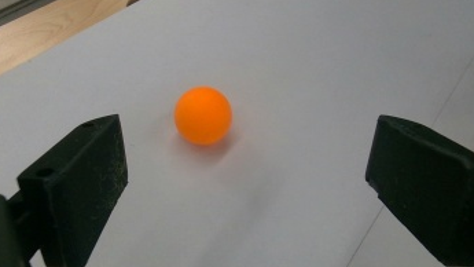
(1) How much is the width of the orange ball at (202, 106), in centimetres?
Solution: 3.7 cm
